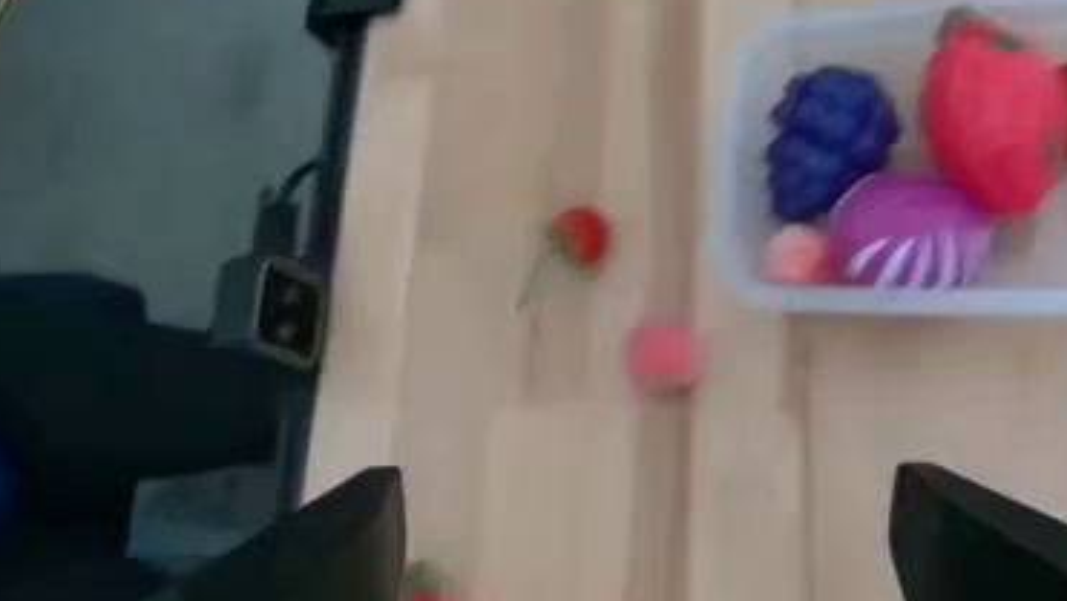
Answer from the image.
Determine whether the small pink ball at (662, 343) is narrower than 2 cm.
No.
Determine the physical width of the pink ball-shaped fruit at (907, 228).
I'd estimate 5.7 cm.
